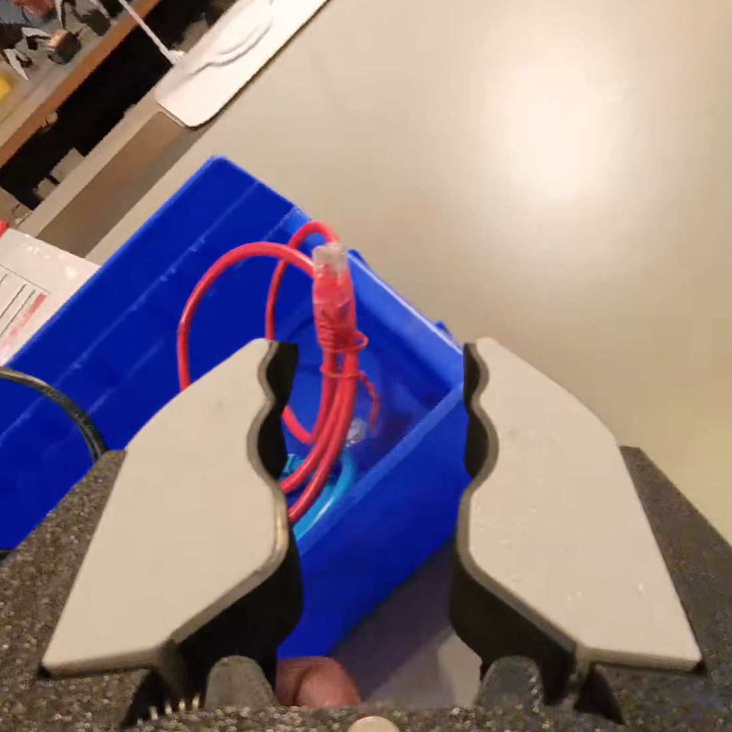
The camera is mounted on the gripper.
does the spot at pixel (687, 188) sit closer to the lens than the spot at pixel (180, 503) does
Nope
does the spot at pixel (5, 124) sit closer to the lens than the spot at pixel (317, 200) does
Nope
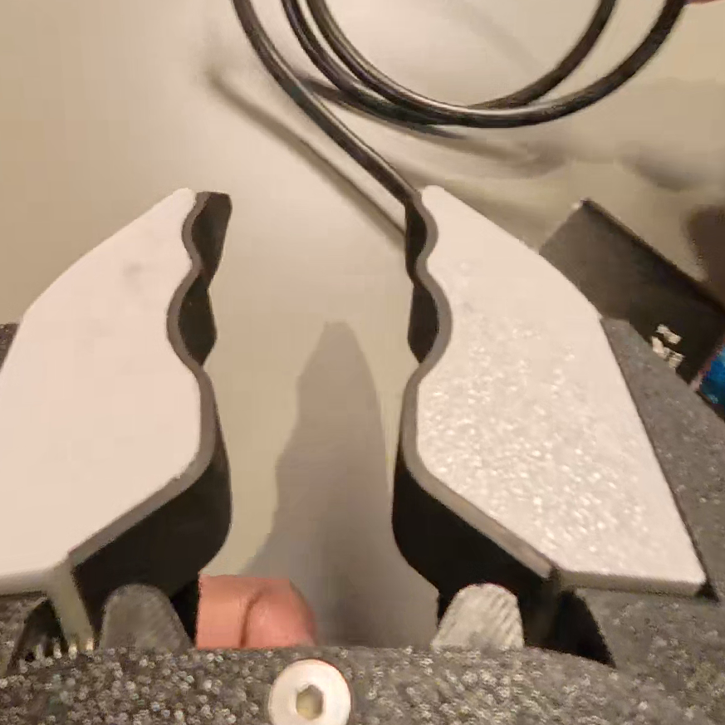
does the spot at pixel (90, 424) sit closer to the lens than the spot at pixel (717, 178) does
Yep
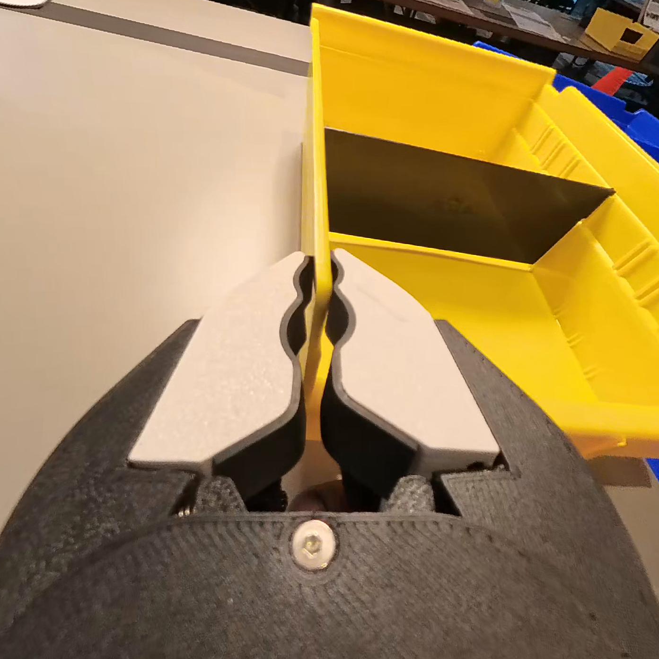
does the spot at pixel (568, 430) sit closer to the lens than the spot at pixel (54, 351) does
Yep
